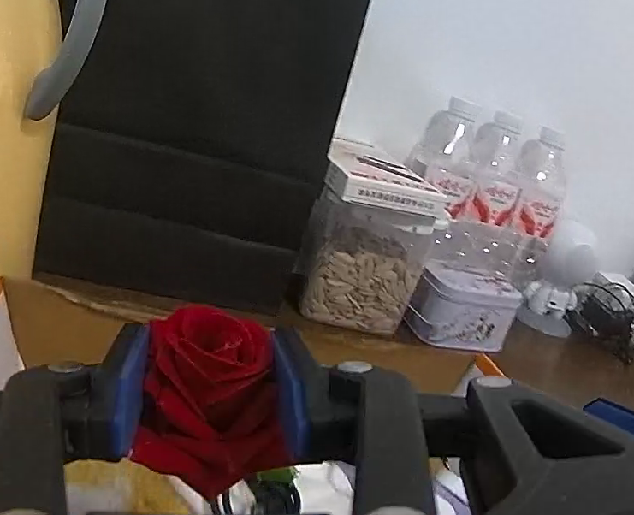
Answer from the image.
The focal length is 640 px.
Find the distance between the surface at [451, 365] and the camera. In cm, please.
44.2 centimeters.
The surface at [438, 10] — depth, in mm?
630 millimeters.
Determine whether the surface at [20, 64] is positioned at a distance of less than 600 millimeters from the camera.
Yes.
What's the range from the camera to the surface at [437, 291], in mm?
607 millimeters.
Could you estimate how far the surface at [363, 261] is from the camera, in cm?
57.0 centimeters.
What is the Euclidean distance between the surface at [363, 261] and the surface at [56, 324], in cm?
29.1 centimeters.
